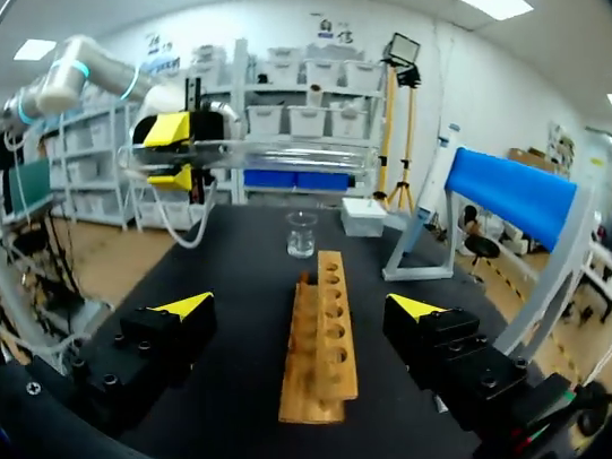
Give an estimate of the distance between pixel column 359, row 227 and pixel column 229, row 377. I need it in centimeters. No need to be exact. 47 cm
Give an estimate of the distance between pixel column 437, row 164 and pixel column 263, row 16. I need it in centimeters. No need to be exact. 257 cm
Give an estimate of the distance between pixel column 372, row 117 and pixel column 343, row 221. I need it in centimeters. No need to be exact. 175 cm
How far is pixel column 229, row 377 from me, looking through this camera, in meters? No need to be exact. Pixel column 229, row 377 sits about 0.24 m away.
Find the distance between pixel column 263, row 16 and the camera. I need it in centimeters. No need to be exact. Pixel column 263, row 16 sits about 169 cm away.
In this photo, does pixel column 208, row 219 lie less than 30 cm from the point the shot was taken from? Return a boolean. False
